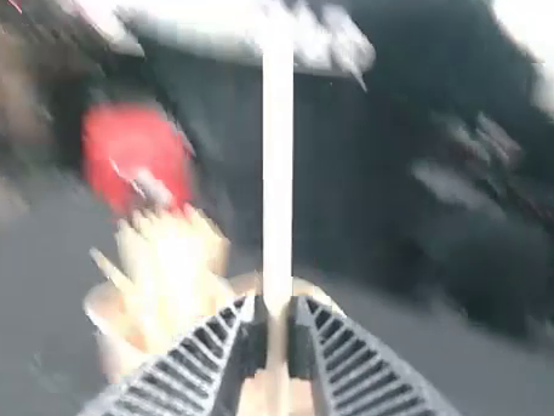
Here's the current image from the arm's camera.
* **estimated depth of pixel 75,406 (inches):** 16.8
* **pixel 57,118 camera depth (inches):** 82.6
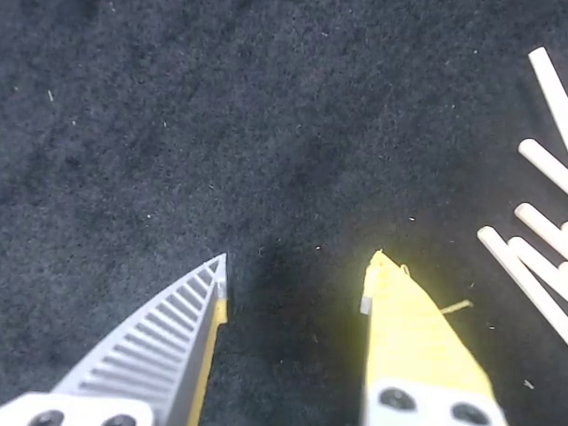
* **estimated depth of pixel 483,421 (inches):** 2.9
* **pixel 471,194 camera depth (inches):** 5.8
